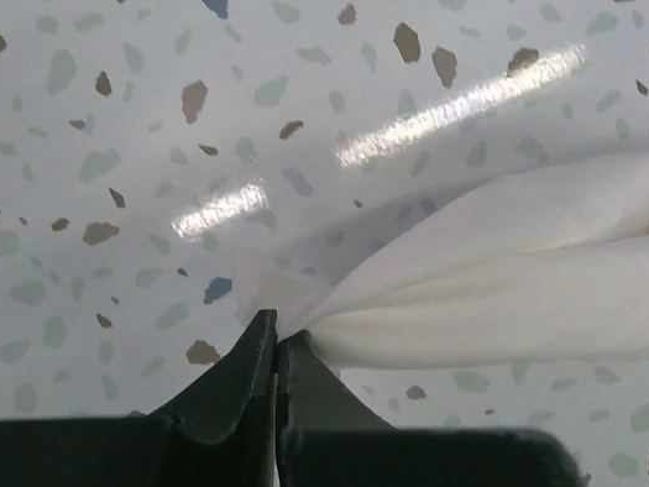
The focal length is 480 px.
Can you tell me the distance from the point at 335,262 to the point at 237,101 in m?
0.10

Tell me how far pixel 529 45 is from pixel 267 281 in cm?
18.6

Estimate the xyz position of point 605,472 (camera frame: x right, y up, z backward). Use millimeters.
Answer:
(165, -135, -286)

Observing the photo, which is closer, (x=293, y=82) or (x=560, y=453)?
(x=560, y=453)

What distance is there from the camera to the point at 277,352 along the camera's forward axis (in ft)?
0.36

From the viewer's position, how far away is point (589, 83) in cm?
25.5

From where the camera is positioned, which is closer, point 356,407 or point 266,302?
point 356,407

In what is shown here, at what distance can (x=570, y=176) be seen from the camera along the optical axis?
0.804ft

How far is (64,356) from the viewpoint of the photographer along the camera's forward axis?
272 millimetres

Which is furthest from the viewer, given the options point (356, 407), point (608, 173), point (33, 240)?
point (33, 240)

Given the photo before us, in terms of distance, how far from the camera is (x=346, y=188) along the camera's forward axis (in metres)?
0.26

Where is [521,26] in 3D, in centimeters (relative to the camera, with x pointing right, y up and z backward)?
(10.2, 11.2, -25.1)

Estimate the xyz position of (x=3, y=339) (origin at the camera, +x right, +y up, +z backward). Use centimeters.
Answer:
(-18.6, -5.5, -27.0)

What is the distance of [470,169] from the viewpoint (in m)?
0.26

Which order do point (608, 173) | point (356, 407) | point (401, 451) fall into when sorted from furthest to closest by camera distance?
point (608, 173)
point (356, 407)
point (401, 451)

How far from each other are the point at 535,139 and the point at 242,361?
0.22 metres

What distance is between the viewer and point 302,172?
0.26 m

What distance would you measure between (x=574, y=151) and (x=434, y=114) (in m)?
0.08

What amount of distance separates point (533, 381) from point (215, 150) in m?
0.22

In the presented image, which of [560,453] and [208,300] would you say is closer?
[560,453]

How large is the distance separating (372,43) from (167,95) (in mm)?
112

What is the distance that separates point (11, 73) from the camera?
0.25 metres

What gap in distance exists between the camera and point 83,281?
26.6cm
